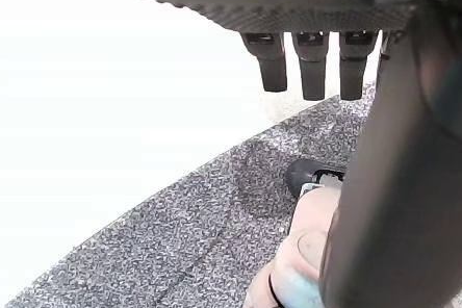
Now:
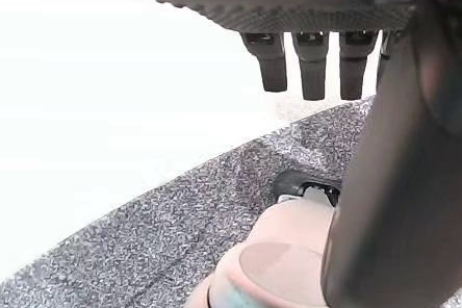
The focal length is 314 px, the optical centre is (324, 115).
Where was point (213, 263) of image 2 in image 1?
[232, 257]
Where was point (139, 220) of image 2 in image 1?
[155, 218]
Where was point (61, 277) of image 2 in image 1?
[81, 282]
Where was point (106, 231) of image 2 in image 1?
[122, 232]
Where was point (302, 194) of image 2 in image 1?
[317, 181]
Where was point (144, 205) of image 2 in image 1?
[158, 203]
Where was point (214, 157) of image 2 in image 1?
[225, 151]
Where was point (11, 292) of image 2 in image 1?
[31, 301]
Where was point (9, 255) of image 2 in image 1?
[26, 264]
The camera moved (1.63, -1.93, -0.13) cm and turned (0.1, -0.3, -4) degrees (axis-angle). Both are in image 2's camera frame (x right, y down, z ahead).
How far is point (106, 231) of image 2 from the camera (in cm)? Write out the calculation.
In image 1: (122, 232)
Lens distortion: small
Without the rotation = (122, 232) rotated by (-0.1, 0.3, 4) degrees = (117, 218)
Shift in y = 218 − 231 = -13 px
Pixels from centre = 218 − 115 = 103 px
Depth = (focal length × move down − pixels from centre × move ahead) ÷ shift = (314 × (-1.93) − 103 × (-0.13)) ÷ (-13) = (-606.02 − (-13.39)) ÷ (-13) = -592.63 ÷ (-13) = 45.6 cm
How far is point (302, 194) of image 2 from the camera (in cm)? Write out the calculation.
In image 1: (317, 181)
Lens distortion: small
Without the rotation = (317, 181) rotated by (-0.1, 0.3, 4) degrees = (314, 181)
Shift in y = 181 − 194 = -13 px
Pixels from centre = 181 − 115 = 66 px
Depth = (focal length × move down − pixels from centre × move ahead) ÷ shift = (314 × (-1.93) − 66 × (-0.13)) ÷ (-13) = (-606.02 − (-8.58)) ÷ (-13) = -597.44 ÷ (-13) = 46.0 cm
